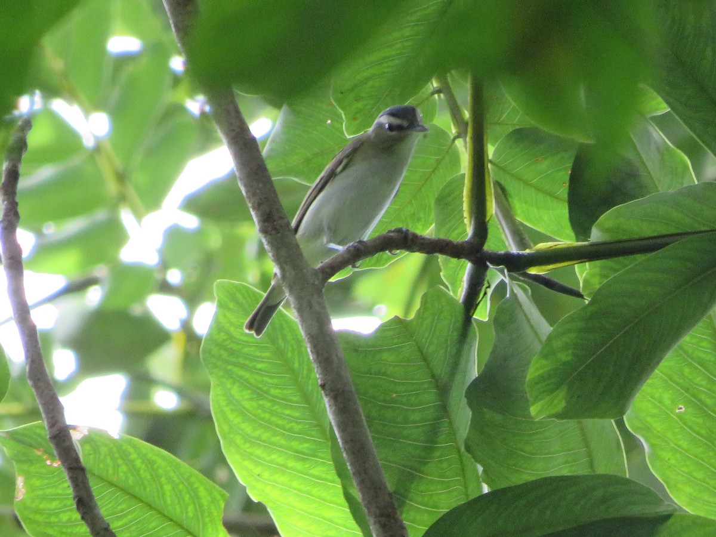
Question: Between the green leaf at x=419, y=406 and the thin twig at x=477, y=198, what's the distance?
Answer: Approx. 10.4cm

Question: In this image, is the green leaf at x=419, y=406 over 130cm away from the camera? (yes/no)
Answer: No

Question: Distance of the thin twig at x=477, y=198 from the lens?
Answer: Approx. 55.0cm

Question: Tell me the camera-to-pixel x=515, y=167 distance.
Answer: Approx. 65.0cm

